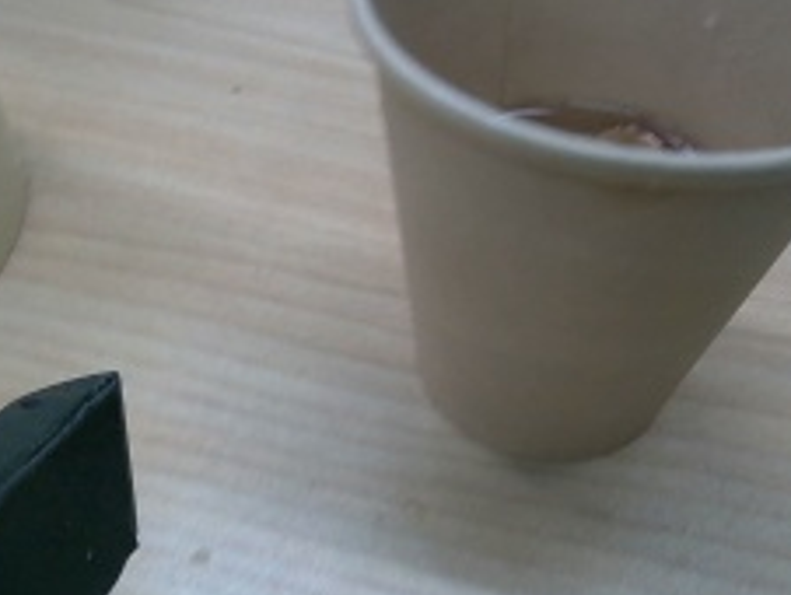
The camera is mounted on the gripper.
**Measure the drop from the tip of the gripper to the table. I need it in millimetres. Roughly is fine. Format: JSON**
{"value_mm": 39}

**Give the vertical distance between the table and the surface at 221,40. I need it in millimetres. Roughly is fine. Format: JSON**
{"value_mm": 0}

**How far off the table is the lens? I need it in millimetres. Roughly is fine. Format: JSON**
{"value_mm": 134}

